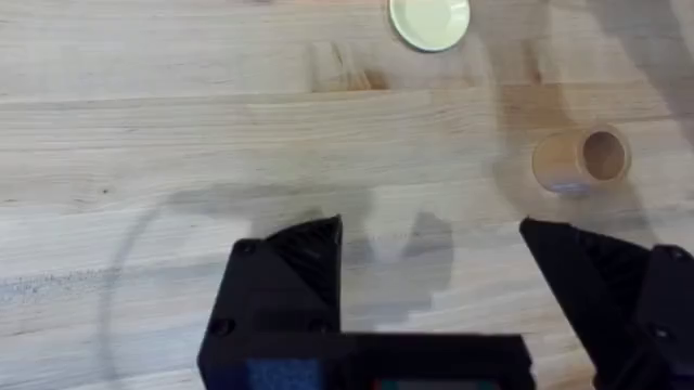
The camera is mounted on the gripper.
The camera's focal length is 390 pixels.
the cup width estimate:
5.5 cm
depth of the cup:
34.5 cm
